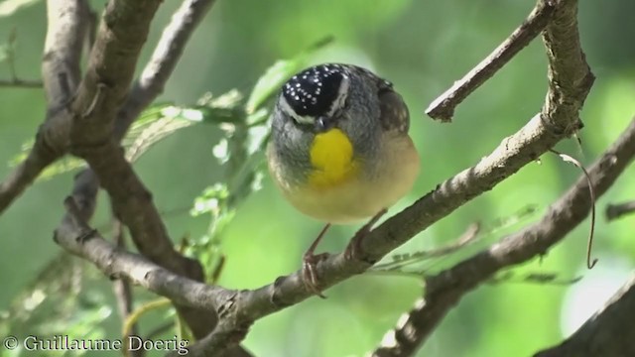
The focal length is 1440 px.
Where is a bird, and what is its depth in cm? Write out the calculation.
Location: (339, 149)
Edge pixels: (321, 296), (341, 63)
Span in the image = √((341 - 321)² + (296 - 63)²) = 234 px
Actual span ≈ 6.9 cm
Depth = focal length × actual span / span in the image = 1440 × 6.9 / 234 = 42.5 cm
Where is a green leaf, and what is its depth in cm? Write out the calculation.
Location: (280, 75)
Edge pixels: (246, 105), (331, 37)
Span in the image = √((331 - 246)² + (105 - 37)²) = 109 px
Actual span ≈ 3.4 cm
Depth = focal length × actual span / span in the image = 1440 × 3.4 / 109 = 44.9 cm
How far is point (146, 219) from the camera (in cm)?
43.6
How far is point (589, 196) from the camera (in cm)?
42.4
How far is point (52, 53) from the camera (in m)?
0.454
